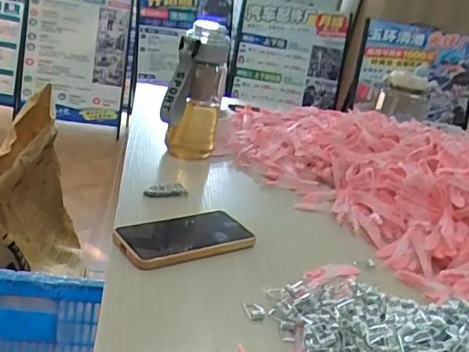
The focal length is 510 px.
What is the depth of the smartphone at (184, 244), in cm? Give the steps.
Edges: (122, 250), (248, 229)
Actual span across the line of sight ≈ 14.5 cm
Apparent span = √((248 - 122)² + (250 - 229)²) = 128 px
Distance = focal length × actual span / apparent span = 510 × 14.5 / 128 = 57.8 cm
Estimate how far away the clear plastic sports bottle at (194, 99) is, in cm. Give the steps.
Edges: (206, 20), (181, 159)
Actual span across the line of sight ≈ 21.8 cm
Apparent span = √((206 - 181)² + (159 - 20)²) = 141 px
Distance = focal length × actual span / apparent span = 510 × 21.8 / 141 = 78.9 cm
